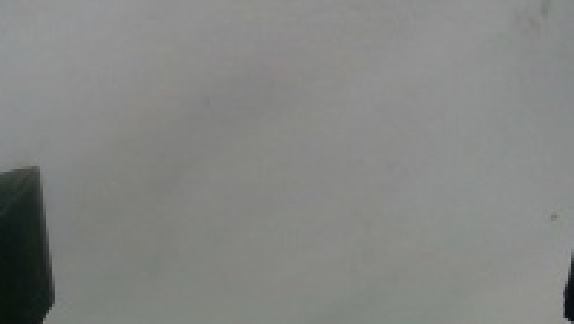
### Is the gap between the camera and the spot at pixel (4, 24) smaller than 4in?
no

### In three-dimensional space, how far apart are the spot at pixel (274, 202) and the spot at pixel (119, 242) (inches)? Tell me briefly.
Approximately 2in.

### In this picture, how far from the camera is the spot at pixel (294, 15) (inches)? Tell me briefly.
About 7in.

### Depth estimate for the spot at pixel (274, 202), please. Answer in inches. Tell me briefly.
Looks like 8in.

### Straight-line distance, the spot at pixel (4, 24) to the spot at pixel (417, 150) (inches)? Tell me briefly.
Somewhere around 5in.

### what depth is the spot at pixel (150, 107) at
Answer in inches. Tell me briefly.
Close to 7in.

### Does the gap between the lens and the spot at pixel (417, 288) exceed 11in?
no

